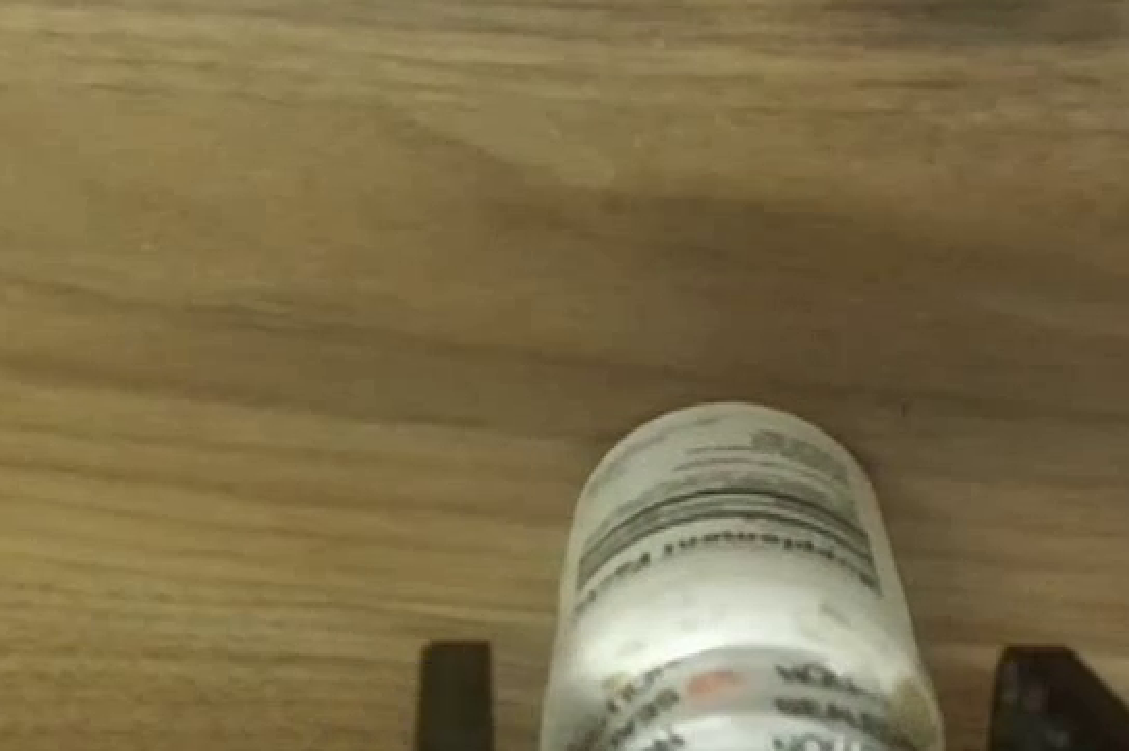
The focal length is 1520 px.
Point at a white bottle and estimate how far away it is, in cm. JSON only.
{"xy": [737, 725], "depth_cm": 14.9}
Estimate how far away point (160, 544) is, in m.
0.243
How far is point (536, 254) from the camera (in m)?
0.216
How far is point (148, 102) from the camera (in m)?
0.214
